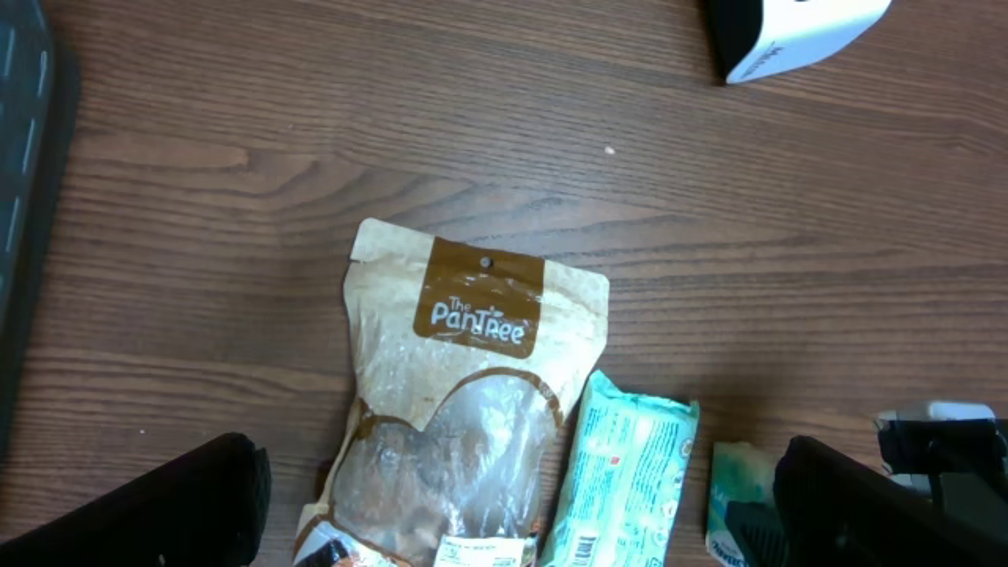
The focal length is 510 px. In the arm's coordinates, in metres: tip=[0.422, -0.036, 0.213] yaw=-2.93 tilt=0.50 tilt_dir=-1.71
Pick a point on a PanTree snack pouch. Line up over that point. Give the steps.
PanTree snack pouch: at (481, 322)
Spot straight below the gripper: (440, 349)
Error right in the picture ~ 0.023 m
Error up in the picture ~ 0.015 m
Picture right, in the arm's axes = (cos(yaw), sin(yaw)) = (cos(-2.93), sin(-2.93)) = (-0.978, -0.210)
Picture up, in the arm's axes = (-sin(yaw), cos(yaw)) = (0.210, -0.978)
Move = error right * picture right + error up * picture up = 0.023 * (-0.978, -0.210) + 0.015 * (0.210, -0.978) = (-0.019, -0.019) m
New position = tip + move = (0.422, -0.036) + (-0.019, -0.019) = (0.403, -0.055) m
Length of the move = sqrt((-0.019)**2 + (-0.019)**2) = 0.027 m
Already lined up (within 0.02 m)? 0.027 >= 0.02, so no
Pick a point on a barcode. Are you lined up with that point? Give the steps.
Barcode: at (586, 542)
Spot straight below the gripper: (440, 349)
Error right in the picture ~ 0.088 m
Error up in the picture ~ -0.117 m
Picture right, in the arm's axes = (cos(yaw), sin(yaw)) = (cos(-2.93), sin(-2.93)) = (-0.978, -0.210)
Picture up, in the arm's axes = (-sin(yaw), cos(yaw)) = (0.210, -0.978)
Move = error right * picture right + error up * picture up = 0.088 * (-0.978, -0.210) + (-0.117) * (0.210, -0.978) = (-0.111, 0.096) m
New position = tip + move = (0.422, -0.036) + (-0.111, 0.096) = (0.311, 0.060) m
Length of the move = sqrt((-0.111)**2 + 0.096**2) = 0.147 m
Lined up (within 0.02 m)? 0.147 >= 0.02, so no
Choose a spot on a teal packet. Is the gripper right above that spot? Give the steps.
Teal packet: at (635, 433)
Spot straight below the gripper: (440, 349)
Error right in the picture ~ 0.116 m
Error up in the picture ~ -0.052 m
Picture right, in the arm's axes = (cos(yaw), sin(yaw)) = (cos(-2.93), sin(-2.93)) = (-0.978, -0.210)
Picture up, in the arm's axes = (-sin(yaw), cos(yaw)) = (0.210, -0.978)
Move = error right * picture right + error up * picture up = 0.116 * (-0.978, -0.210) + (-0.052) * (0.210, -0.978) = (-0.124, 0.026) m
New position = tip + move = (0.422, -0.036) + (-0.124, 0.026) = (0.298, -0.010) m
Length of the move = sqrt((-0.124)**2 + 0.026**2) = 0.127 m
Lined up (within 0.02 m)? 0.127 >= 0.02, so no
